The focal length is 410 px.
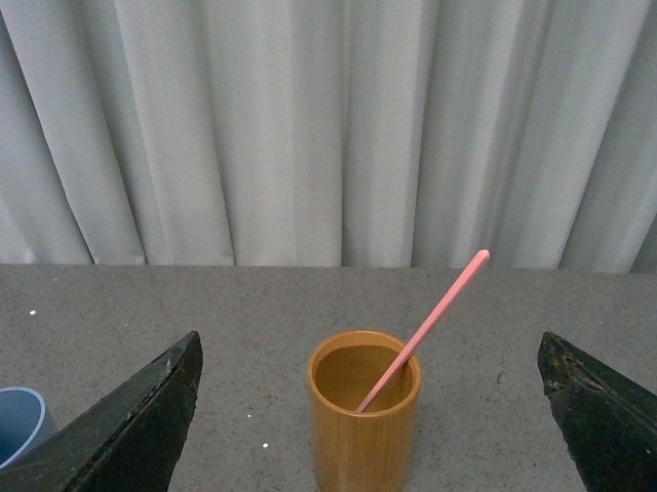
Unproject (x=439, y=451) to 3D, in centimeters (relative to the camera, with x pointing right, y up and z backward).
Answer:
(10.3, -18.6, -37.5)

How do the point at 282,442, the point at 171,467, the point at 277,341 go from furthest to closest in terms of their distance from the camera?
1. the point at 277,341
2. the point at 282,442
3. the point at 171,467

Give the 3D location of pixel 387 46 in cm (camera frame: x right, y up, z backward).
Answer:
(7.3, 25.4, -50.4)

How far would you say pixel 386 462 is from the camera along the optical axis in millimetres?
295

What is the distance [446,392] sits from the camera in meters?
0.43

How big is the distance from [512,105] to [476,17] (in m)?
0.12

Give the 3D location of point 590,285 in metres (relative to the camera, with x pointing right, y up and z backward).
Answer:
(0.389, -0.051, -0.602)

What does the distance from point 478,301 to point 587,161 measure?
25.0 cm

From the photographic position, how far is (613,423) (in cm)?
7.6

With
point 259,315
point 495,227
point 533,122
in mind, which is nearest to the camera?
point 259,315

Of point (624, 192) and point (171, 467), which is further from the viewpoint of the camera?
point (624, 192)

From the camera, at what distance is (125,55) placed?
477 millimetres

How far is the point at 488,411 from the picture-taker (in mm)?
411

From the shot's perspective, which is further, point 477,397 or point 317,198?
point 317,198

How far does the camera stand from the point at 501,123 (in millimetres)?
549

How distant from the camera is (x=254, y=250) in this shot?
652mm

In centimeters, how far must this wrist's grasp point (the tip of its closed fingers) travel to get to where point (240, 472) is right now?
32.2

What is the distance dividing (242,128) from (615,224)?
1.927 feet

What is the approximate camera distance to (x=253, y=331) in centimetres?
51.4

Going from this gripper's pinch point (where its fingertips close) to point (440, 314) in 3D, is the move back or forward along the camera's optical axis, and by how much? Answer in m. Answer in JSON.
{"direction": "forward", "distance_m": 0.169}

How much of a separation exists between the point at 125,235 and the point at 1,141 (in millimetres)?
194

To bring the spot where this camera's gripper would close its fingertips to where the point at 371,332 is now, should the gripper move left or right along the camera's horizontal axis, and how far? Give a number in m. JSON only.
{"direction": "right", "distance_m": 0.026}

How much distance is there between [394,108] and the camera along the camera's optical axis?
53.2 centimetres

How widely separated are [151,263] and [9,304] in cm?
19.1

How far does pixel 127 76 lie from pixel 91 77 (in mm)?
47

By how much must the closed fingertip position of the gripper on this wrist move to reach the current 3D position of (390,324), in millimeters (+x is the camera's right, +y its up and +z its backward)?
(72, -72, -425)

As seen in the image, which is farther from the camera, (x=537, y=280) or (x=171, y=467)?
(x=537, y=280)
